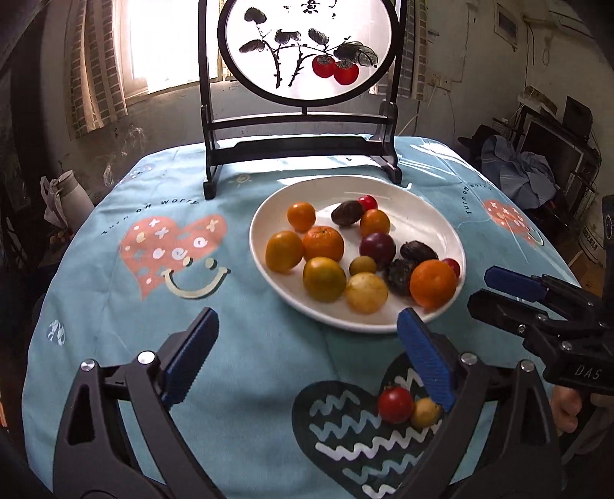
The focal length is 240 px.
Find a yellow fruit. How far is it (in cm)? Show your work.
Position in the image: (325, 279)
Edges: (324, 257), (324, 302)
Size in pixels = 302 - 257 = 45 px
Actual size ≈ 4.1 cm
Depth = focal length · actual size / size in pixels = 240 · 4.1 / 45 = 21.9 cm
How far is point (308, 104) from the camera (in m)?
0.362
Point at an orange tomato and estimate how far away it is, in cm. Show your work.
Position in the image: (301, 213)
Edges: (291, 224), (313, 207)
Size in pixels = √((313 - 291)² + (224 - 207)²) = 28 px
Actual size ≈ 3.4 cm
Depth = focal length · actual size / size in pixels = 240 · 3.4 / 28 = 29.1 cm
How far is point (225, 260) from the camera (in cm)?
26.2
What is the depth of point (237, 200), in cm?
33.5
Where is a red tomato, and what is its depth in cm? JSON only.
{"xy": [395, 402], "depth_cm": 13.8}
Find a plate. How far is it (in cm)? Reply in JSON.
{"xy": [414, 220], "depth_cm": 31.8}
